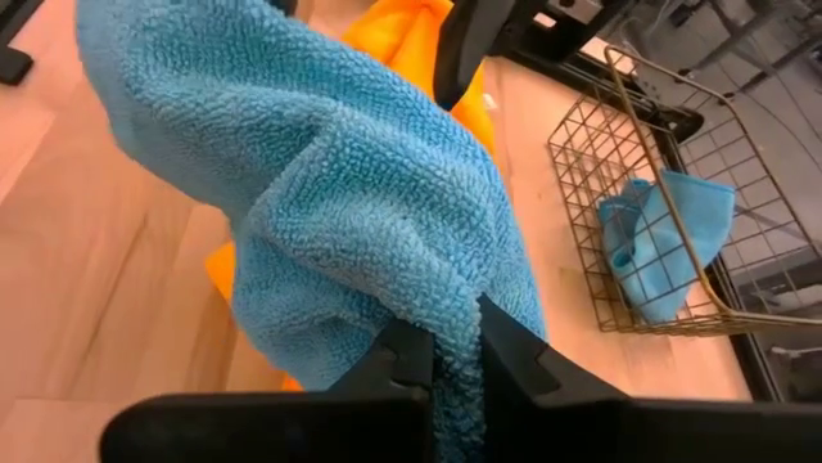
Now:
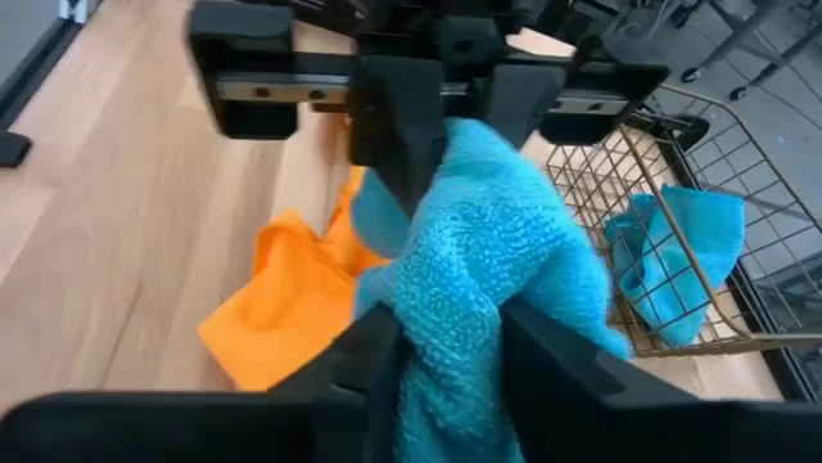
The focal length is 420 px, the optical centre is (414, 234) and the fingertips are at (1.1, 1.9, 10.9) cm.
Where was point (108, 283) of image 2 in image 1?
[113, 210]
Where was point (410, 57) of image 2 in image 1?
out of view
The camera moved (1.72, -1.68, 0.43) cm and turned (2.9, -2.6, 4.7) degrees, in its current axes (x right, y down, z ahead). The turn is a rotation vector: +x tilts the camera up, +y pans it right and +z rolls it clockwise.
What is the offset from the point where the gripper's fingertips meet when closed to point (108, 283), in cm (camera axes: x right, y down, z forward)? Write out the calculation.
In image 1: (113, 210)
Lens distortion: small
Corrected for the turn = (113, 210) rotated by (-2.9, 2.6, -4.7) degrees = (141, 255)
Shift in x = 141 - 108 = 33 px
Pixels from centre = 141 - 414 = -273 px
Depth = (focal length * move right - pixels from centre * move ahead) / shift = (420 * 1.72 - (-273) * 0.43) / 33 = (722.4 - (-117.39)) / 33 = 839.79 / 33 = 25.4 cm
Right of the camera: about -18.8 cm
Down from the camera: about 3.0 cm
From the fingertips = (right, down, depth) - fingertips = (-18.8, 3.0, 25.4) - (1.1, 1.9, 10.9) = (-19.9, 1.1, 14.5) cm
If I closed now, would that point be between the fingertips? no
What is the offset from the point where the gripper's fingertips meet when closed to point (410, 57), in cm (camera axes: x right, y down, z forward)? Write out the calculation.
In image 1: out of view, so can't triangulate
Depth: about 14.8 cm
Right of the camera = (x - centre x) * depth / focal length = (410 - 414) * 14.8 / 420 = -0.1 cm
Down from the camera = (y - centre y) * depth / focal length = (57 - 234) * 14.8 / 420 = -6.2 cm
From the fingertips = (right, down, depth) - fingertips = (-0.1, -6.2, 14.8) - (1.1, 1.9, 10.9) = (-1.2, -8.1, 3.9) cm
If I closed now, would that point be between the fingertips? no
